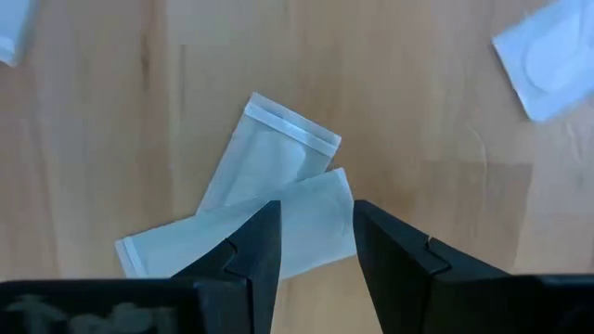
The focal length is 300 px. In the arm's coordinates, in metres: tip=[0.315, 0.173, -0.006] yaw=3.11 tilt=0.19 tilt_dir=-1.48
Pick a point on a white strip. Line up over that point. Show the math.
White strip: at (254, 111)
Spot straight below the gripper: (324, 213)
Error right in the picture: about -0.024 m
Error up in the picture: about 0.037 m
Picture right, in the arm's axes = (cos(yaw), sin(yaw)) = (cos(3.11), sin(3.11)) = (-1.000, 0.032)
Picture up, in the arm's axes = (-sin(yaw), cos(yaw)) = (-0.032, -1.000)
Move = error right * picture right + error up * picture up = -0.024 * (-1.000, 0.032) + 0.037 * (-0.032, -1.000) = (0.023, -0.038) m
Goal = tip + move = (0.315, 0.173) + (0.023, -0.038) = (0.338, 0.135) m
Distance to move = sqrt(0.023^2 + (-0.038)^2) = 0.044 m
Already lined up (within 0.02 m)? 0.044 >= 0.02, so no
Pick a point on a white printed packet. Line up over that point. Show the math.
White printed packet: at (545, 46)
Spot straight below the gripper: (324, 213)
Error right in the picture: about 0.075 m
Error up in the picture: about 0.060 m
Picture right, in the arm's axes = (cos(yaw), sin(yaw)) = (cos(3.11), sin(3.11)) = (-1.000, 0.032)
Picture up, in the arm's axes = (-sin(yaw), cos(yaw)) = (-0.032, -1.000)
Move = error right * picture right + error up * picture up = 0.075 * (-1.000, 0.032) + 0.060 * (-0.032, -1.000) = (-0.077, -0.058) m
Goal = tip + move = (0.315, 0.173) + (-0.077, -0.058) = (0.238, 0.115) m
Distance to move = sqrt((-0.077)^2 + (-0.058)^2) = 0.096 m
Already lined up (within 0.02 m)? 0.096 >= 0.02, so no
